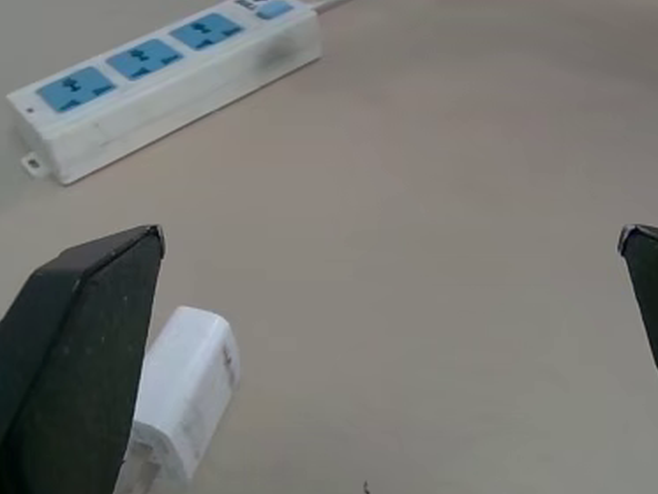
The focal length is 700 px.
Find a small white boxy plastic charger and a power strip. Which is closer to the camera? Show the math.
Small white boxy plastic charger: pixel (189, 376), depth ≈ 21.8 cm
Power strip: pixel (96, 112), depth ≈ 34.6 cm
Comparison: 21.8 < 34.6
Closer to the camera: small white boxy plastic charger
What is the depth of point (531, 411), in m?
0.23
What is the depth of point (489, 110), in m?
0.36
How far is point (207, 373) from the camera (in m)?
0.23
